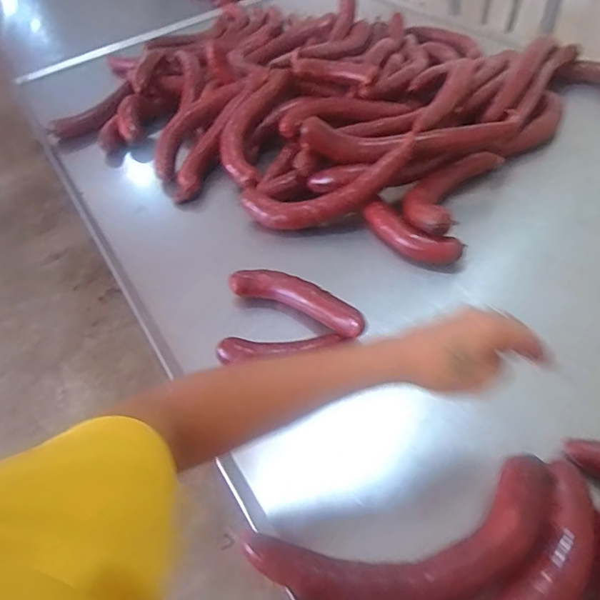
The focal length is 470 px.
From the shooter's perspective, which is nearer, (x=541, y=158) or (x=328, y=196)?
(x=328, y=196)

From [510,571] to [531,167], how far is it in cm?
67.6

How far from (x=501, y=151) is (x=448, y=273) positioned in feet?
0.961

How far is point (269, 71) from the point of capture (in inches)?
39.14

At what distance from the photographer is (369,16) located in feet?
3.921

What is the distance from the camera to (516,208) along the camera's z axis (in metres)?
0.760

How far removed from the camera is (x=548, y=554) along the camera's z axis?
1.329 ft

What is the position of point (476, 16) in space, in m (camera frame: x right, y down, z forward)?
(0.907, -1.459, 2.415)

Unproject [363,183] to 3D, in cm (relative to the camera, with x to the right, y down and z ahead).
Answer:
(10.0, -18.3, 73.5)

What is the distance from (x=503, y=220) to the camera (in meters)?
0.747

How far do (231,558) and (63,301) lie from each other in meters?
1.310

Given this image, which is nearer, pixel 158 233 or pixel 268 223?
pixel 268 223

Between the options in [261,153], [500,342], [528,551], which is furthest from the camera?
[261,153]

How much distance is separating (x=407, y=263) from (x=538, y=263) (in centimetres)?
18.5

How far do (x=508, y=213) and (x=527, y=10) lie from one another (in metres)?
1.715

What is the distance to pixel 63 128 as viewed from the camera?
1.088 metres

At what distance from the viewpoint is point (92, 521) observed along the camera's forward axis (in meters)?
0.223

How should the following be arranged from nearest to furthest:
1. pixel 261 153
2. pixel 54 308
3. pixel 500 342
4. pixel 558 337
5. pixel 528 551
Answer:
pixel 500 342
pixel 528 551
pixel 558 337
pixel 261 153
pixel 54 308

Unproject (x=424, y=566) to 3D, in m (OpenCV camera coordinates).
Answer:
(0.112, 0.239, 0.420)

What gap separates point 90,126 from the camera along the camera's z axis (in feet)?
3.558

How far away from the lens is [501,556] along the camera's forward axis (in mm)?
407

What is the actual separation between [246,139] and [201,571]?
107.6cm

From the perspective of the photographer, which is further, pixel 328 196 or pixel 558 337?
pixel 328 196
